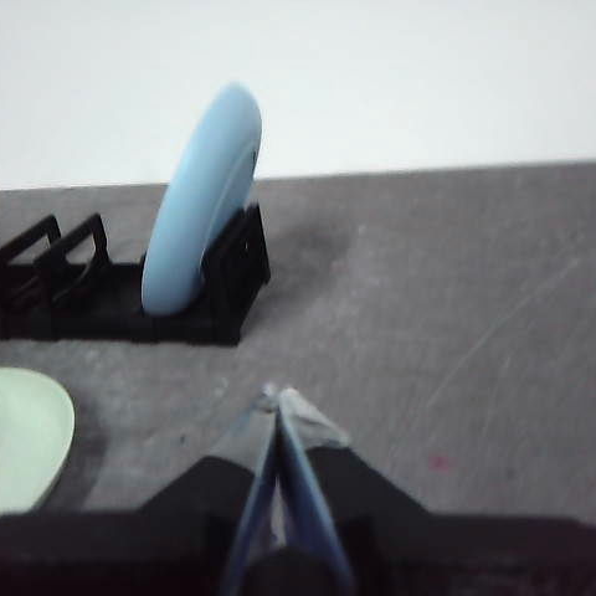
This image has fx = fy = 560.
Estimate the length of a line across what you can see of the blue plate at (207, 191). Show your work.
Real span ~ 17.5 cm
Opposite edges: (151, 313), (252, 97)
Span in pixels = sqrt((252 - 151)**2 + (313 - 97)**2) = 238 px
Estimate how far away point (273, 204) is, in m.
0.71
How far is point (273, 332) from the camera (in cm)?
46.0
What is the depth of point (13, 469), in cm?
36.0
